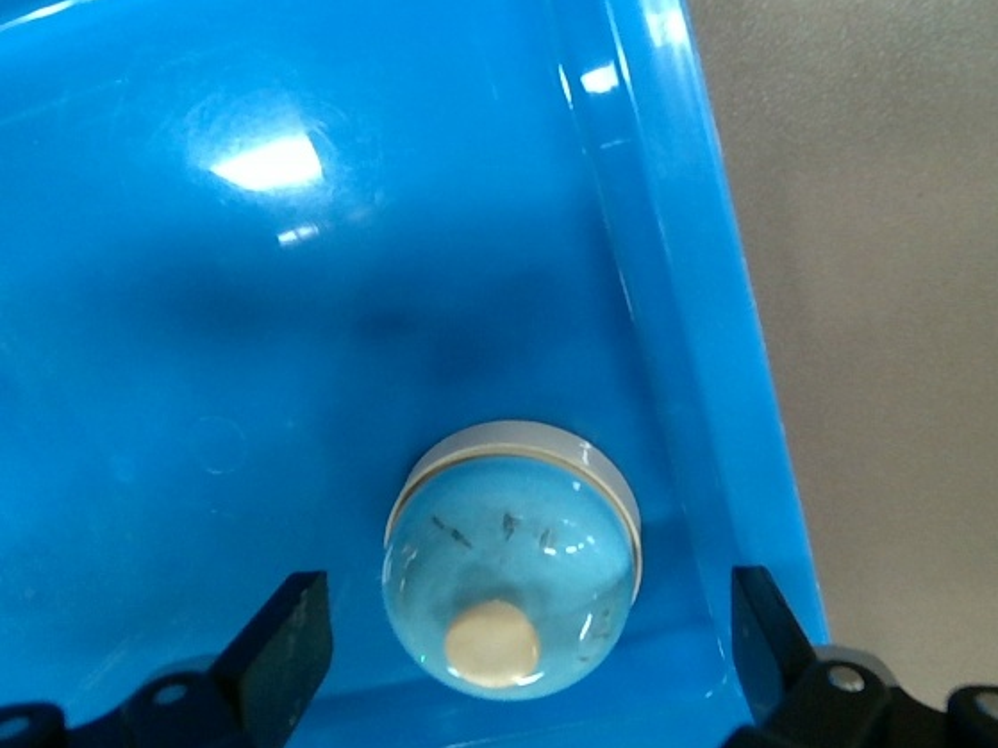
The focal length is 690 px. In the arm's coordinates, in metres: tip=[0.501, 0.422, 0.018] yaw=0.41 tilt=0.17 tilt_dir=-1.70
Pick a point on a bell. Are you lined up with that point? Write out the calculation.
Bell: pixel (509, 561)
Going straight down, the gripper lands at: (529, 582)
Offset right in the image: about -0.002 m
Offset up in the image: about 0.016 m
Image right, in the arm's axes = (cos(yaw), sin(yaw)) = (cos(0.41), sin(0.41)) = (0.917, 0.399)
Image up, in the arm's axes = (-sin(yaw), cos(yaw)) = (-0.399, 0.917)
Move = offset right * image right + offset up * image up = -0.002 * (0.917, 0.399) + 0.016 * (-0.399, 0.917) = (-0.008, 0.014) m
Goal = tip + move = (0.501, 0.422) + (-0.008, 0.014) = (0.493, 0.436) m
Distance to move = sqrt((-0.008)^2 + 0.014^2) = 0.016 m
Lined up (within 0.02 m)? 0.016 < 0.02, so yes
